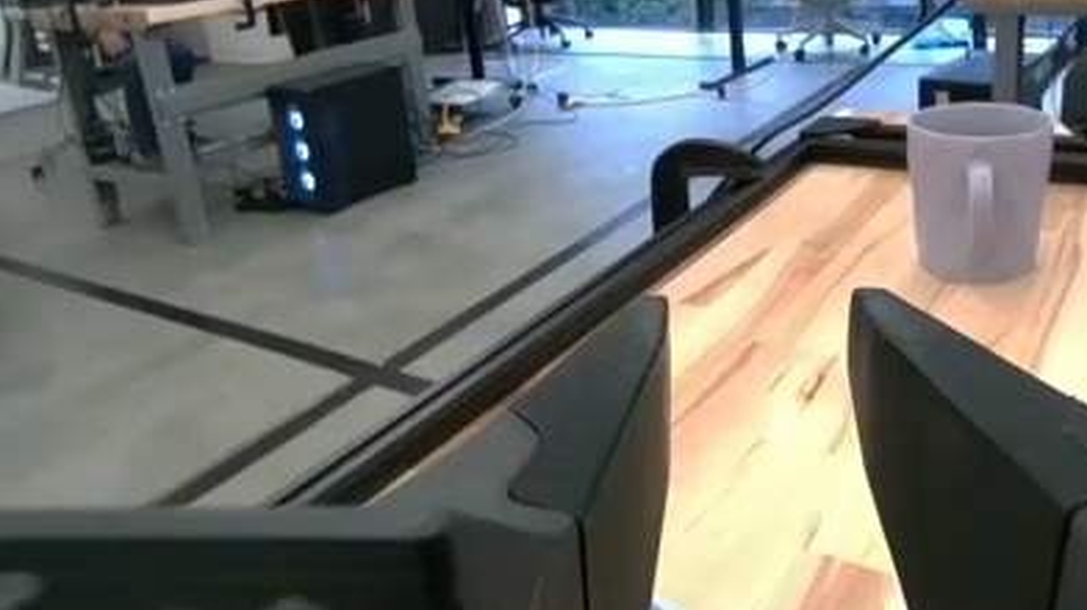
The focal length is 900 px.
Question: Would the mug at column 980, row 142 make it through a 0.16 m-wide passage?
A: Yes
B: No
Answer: A

